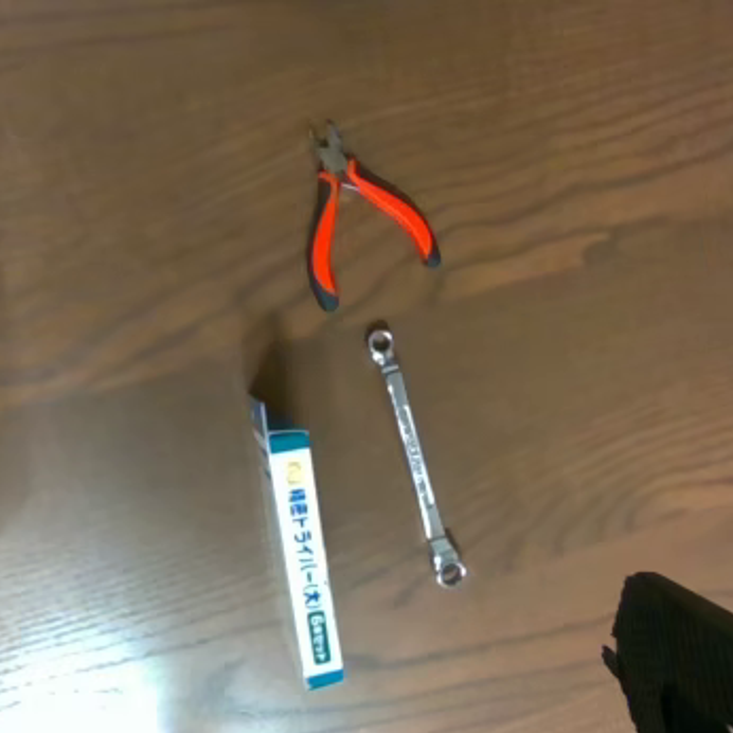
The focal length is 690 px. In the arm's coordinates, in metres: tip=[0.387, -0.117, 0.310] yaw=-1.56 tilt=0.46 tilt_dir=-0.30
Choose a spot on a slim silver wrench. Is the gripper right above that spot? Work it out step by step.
Slim silver wrench: pixel (450, 570)
Where the gripper would land: (208, 441)
Gap right in the image ≈ 0.151 m
Gap up in the image ≈ -0.083 m
Image right, in the arm's axes = (cos(yaw), sin(yaw)) = (cos(-1.56), sin(-1.56)) = (0.011, -1.000)
Image up, in the arm's axes = (-sin(yaw), cos(yaw)) = (1.000, 0.011)
Move = gap right × image right + gap up × image up = 0.151 × (0.011, -1.000) + (-0.083) × (1.000, 0.011) = (-0.081, -0.152) m
New position = tip + move = (0.387, -0.117) + (-0.081, -0.152) = (0.306, -0.269) m
Length of the move = √((-0.081)² + (-0.152)²) = 0.172 m
Lined up (within 0.02 m)? 0.172 ≥ 0.02, so no
